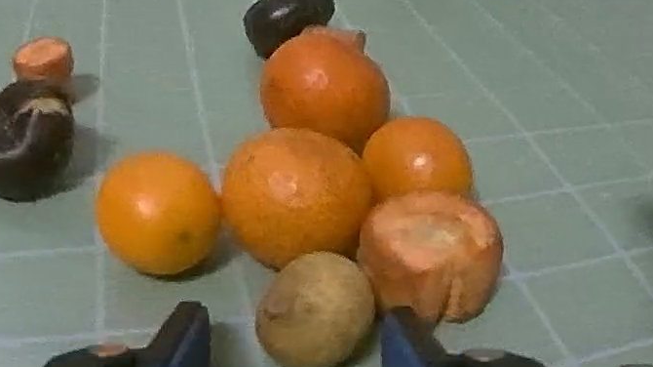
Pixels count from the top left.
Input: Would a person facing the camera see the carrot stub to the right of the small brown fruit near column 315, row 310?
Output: Yes
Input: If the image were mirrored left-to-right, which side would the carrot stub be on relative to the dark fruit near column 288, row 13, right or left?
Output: Right
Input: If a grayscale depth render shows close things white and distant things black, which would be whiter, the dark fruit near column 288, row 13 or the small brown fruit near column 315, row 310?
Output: The small brown fruit
